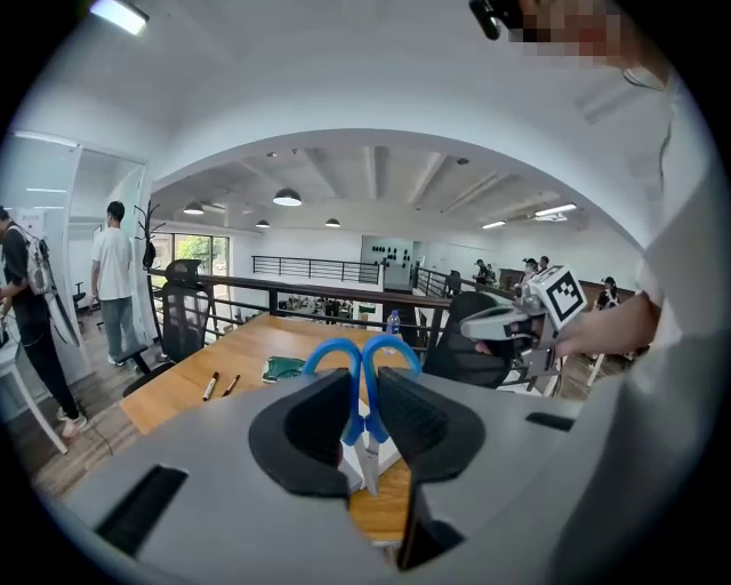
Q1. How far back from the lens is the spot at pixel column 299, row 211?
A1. Close to 5.95 m.

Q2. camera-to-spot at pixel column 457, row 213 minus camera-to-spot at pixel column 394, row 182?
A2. About 1.31 m further away.

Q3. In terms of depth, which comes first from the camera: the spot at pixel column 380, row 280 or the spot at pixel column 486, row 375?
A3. It looks like the spot at pixel column 486, row 375 is nearer.

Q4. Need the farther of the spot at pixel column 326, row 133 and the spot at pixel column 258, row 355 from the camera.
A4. I think the spot at pixel column 326, row 133.

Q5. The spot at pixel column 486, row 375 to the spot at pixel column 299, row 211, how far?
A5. My estimate is 6.94 m.

